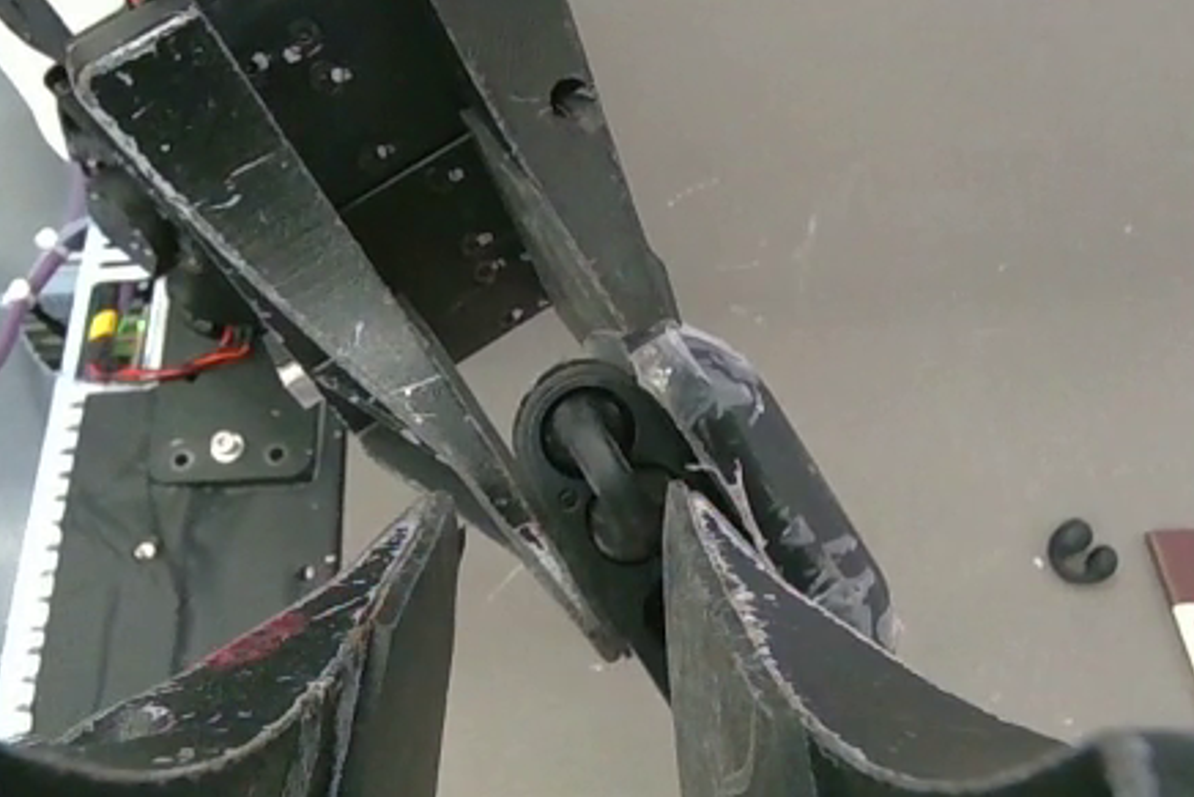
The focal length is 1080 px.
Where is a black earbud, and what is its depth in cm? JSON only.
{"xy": [1077, 568], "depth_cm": 43.3}
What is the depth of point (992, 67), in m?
0.566
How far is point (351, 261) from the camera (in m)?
0.166
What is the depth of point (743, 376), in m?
0.147
